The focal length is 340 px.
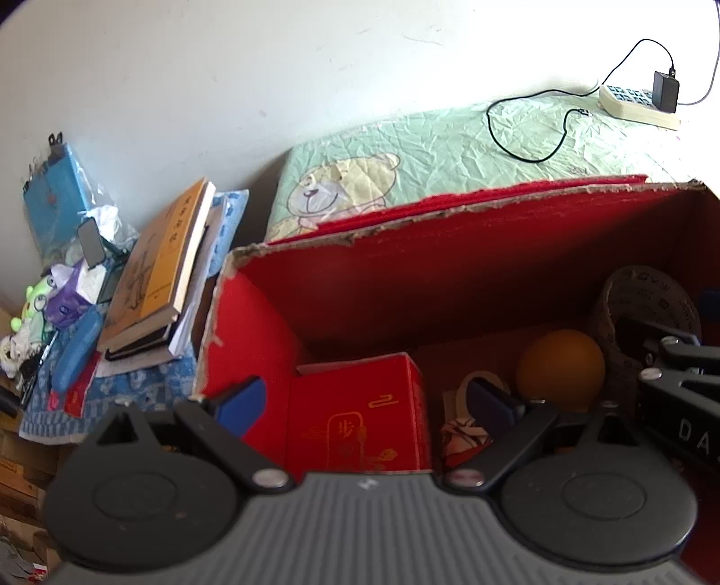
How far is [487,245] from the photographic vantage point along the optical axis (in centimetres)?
16.8

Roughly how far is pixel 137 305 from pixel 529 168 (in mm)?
511

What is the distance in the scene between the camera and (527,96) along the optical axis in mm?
473

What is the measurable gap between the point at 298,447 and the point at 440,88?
55.1cm

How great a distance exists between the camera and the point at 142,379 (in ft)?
1.074

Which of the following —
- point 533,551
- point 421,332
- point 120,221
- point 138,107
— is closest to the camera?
point 533,551

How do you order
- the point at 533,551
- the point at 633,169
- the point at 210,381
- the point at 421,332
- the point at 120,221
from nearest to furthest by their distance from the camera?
the point at 533,551 → the point at 210,381 → the point at 421,332 → the point at 633,169 → the point at 120,221

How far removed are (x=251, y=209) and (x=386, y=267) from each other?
0.544 meters

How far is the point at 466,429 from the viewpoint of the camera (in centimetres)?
17.9

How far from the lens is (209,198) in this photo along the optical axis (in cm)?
45.2

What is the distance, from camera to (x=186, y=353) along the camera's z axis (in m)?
0.323

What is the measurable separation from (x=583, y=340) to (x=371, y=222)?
0.141m

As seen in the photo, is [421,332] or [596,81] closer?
[421,332]

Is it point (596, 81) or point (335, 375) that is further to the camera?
point (596, 81)

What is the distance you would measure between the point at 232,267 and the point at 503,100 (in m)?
0.549

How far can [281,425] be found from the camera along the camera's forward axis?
0.187 m

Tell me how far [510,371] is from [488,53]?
1.651ft

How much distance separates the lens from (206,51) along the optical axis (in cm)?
37.4

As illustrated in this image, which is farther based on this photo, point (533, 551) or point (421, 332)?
point (421, 332)

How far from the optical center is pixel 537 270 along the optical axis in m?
0.185

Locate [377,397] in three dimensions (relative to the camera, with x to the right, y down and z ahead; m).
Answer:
(0.004, 0.056, 0.184)

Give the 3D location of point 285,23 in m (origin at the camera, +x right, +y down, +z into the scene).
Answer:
(-0.128, -0.415, 0.364)

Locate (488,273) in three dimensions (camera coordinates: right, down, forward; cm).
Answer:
(6.8, -1.5, 18.6)
